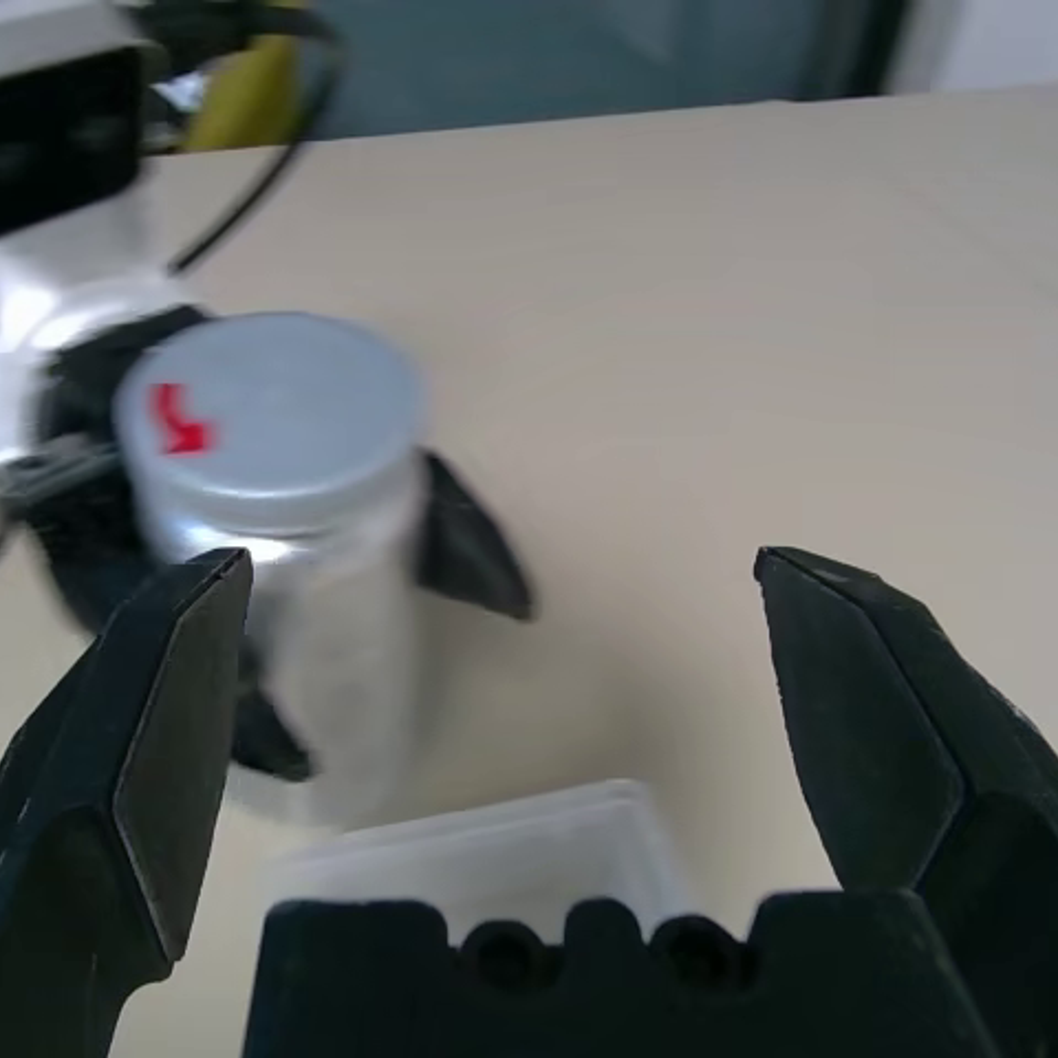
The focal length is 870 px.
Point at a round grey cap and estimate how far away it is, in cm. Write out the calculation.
Position in the image: (270, 419)
Opposite edges: (117, 424), (422, 424)
Size in pixels = 422 - 117 = 305 px
Real size ~ 5.3 cm
Distance from the camera = focal length * real size / size in pixels = 870 * 5.3 / 305 = 15.1 cm
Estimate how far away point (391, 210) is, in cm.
61.1
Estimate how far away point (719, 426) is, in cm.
41.3
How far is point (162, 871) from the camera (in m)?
0.083
